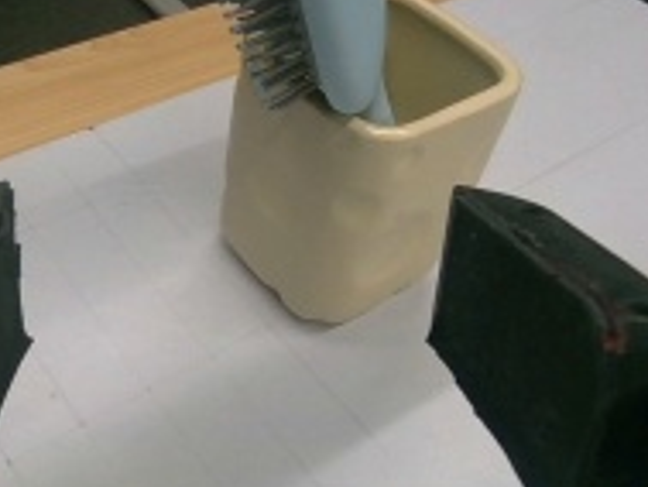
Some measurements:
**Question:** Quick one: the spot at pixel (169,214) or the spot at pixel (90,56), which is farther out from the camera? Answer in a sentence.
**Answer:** The spot at pixel (90,56) sits farther back.

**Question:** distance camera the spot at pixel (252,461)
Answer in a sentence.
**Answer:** The spot at pixel (252,461) sits about 10.8in away.

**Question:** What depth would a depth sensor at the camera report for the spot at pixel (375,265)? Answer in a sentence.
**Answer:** The spot at pixel (375,265) sits about 11.6in away.

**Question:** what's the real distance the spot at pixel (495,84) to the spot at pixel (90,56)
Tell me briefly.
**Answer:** Estimated: 10.7in.

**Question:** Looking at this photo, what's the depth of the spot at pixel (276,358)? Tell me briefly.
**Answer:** Somewhere near 12.1in.

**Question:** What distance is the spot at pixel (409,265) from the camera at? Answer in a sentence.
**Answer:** Its depth is about 12.6in.

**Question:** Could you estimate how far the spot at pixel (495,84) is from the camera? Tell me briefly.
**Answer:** Approximately 11.3in.

